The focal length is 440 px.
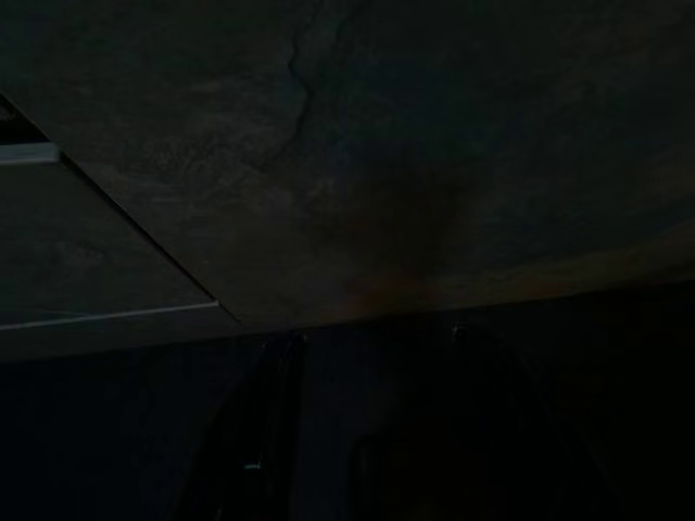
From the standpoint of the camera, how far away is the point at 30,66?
0.091 meters

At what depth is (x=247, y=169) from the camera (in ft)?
0.470

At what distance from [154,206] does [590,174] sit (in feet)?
0.586

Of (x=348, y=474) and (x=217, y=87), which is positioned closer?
(x=217, y=87)

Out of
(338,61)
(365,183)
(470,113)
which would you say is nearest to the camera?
(338,61)

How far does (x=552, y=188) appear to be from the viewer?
20.0 cm

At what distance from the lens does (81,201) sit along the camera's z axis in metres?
0.153

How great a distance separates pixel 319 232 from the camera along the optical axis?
216 mm

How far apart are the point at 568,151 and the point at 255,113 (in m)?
0.117

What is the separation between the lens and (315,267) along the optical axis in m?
0.283

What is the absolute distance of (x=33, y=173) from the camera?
0.434 ft

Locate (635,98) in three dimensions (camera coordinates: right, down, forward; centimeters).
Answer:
(8.6, -5.0, 13.3)

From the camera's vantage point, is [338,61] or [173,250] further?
[173,250]

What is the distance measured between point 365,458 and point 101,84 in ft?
2.183

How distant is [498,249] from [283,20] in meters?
0.252

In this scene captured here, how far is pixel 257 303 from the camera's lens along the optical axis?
0.389 metres

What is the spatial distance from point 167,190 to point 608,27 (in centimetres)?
13.6

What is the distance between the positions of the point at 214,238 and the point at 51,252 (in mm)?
73

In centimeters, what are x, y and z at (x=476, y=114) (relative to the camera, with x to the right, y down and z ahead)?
(3.7, -4.4, 13.0)

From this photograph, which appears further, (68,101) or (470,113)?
(470,113)

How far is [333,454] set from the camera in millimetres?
663

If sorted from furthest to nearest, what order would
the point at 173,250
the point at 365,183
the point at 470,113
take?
the point at 173,250 > the point at 365,183 > the point at 470,113

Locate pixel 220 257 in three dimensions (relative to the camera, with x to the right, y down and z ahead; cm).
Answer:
(-7.1, -0.2, 23.6)
